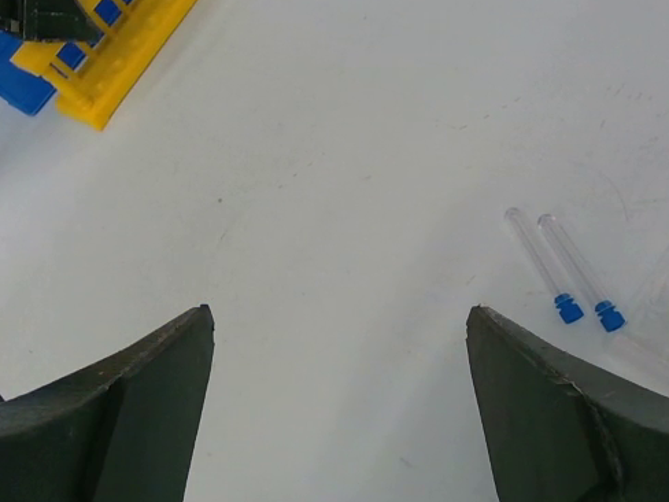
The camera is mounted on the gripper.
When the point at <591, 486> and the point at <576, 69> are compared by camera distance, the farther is the point at <576, 69>.
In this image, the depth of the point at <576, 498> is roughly eight centimetres.
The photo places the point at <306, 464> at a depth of thirty-six centimetres.
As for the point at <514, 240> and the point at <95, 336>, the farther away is the point at <95, 336>.
